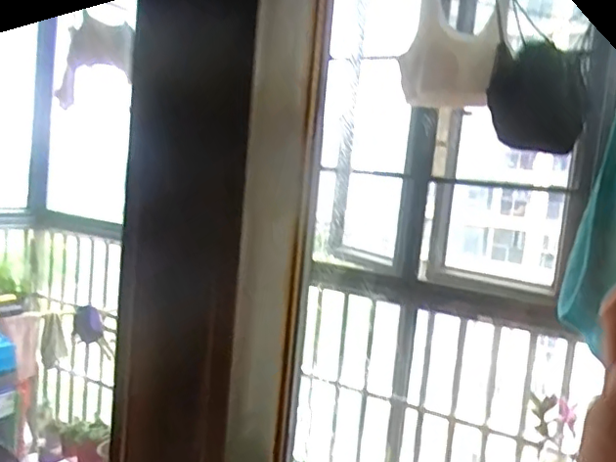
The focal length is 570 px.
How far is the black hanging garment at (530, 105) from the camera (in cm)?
126.8
